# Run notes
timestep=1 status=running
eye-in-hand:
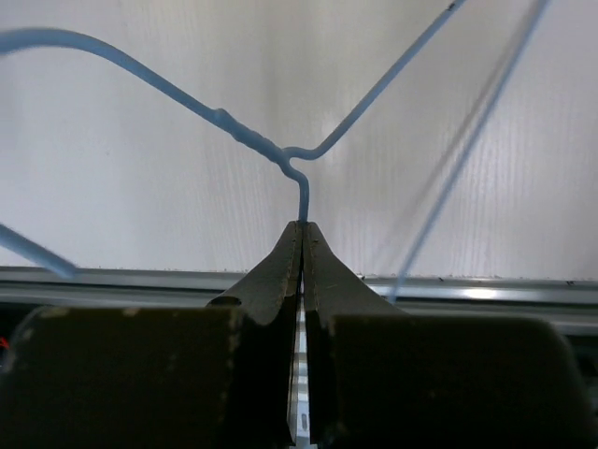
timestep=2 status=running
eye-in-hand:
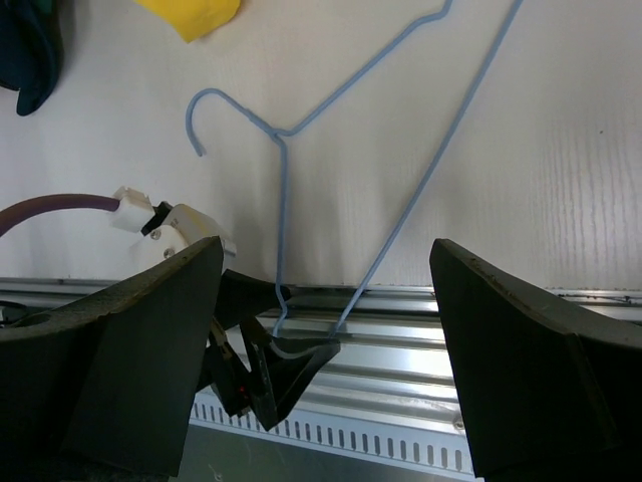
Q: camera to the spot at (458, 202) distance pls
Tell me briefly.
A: About 11.9 inches.
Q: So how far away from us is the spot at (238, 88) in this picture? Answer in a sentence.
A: It's about 14.5 inches away.
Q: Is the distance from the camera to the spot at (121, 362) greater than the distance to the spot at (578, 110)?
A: No
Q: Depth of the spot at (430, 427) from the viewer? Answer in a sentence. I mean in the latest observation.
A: It's 12.5 inches away.
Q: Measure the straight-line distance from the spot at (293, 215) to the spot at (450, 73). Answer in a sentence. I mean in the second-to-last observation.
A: It's about 6.0 inches.
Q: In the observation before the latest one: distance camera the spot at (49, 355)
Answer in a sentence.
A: It's 1.6 inches away.
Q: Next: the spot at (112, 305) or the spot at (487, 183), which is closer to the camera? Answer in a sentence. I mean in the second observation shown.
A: The spot at (112, 305) is in front.
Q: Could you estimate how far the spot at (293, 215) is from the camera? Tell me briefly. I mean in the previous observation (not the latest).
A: Looks like 11.4 inches.
